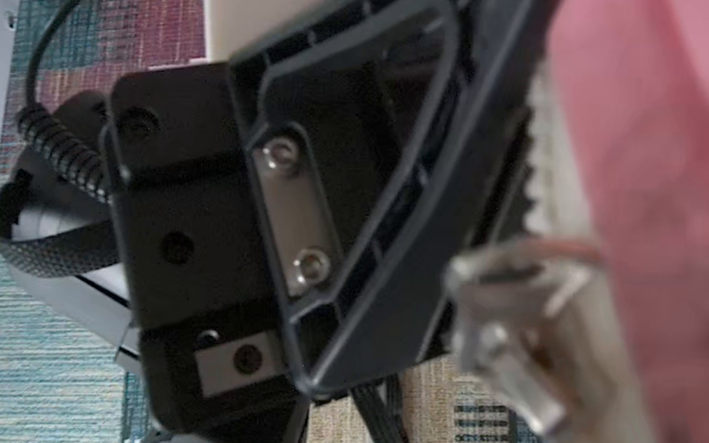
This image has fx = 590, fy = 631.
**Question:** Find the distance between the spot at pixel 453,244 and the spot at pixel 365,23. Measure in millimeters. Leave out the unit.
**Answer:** 34

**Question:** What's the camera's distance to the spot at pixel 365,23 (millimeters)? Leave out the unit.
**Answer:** 89

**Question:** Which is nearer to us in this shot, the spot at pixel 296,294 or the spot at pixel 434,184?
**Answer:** spot at pixel 434,184

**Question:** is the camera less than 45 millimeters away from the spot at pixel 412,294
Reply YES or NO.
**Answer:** NO

